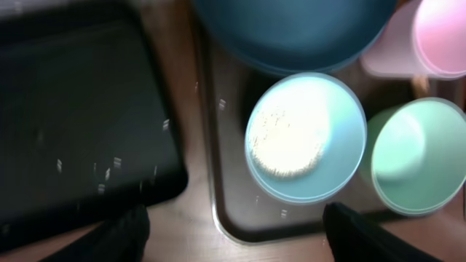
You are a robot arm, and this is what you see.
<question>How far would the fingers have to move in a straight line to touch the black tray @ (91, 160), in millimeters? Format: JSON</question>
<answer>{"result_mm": 207}</answer>
